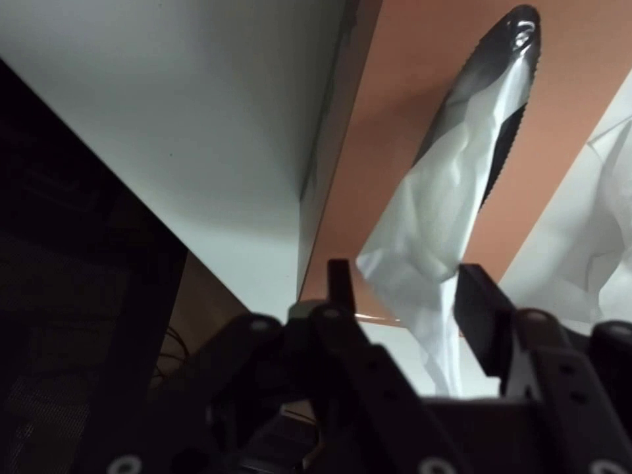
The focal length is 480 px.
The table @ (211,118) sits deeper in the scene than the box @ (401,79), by fourteen centimetres.
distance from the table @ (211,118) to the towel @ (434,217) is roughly twenty-two centimetres
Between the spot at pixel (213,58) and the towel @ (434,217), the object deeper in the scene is the spot at pixel (213,58).
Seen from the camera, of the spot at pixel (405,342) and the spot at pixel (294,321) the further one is the spot at pixel (405,342).
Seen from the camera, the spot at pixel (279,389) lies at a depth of twelve centimetres.
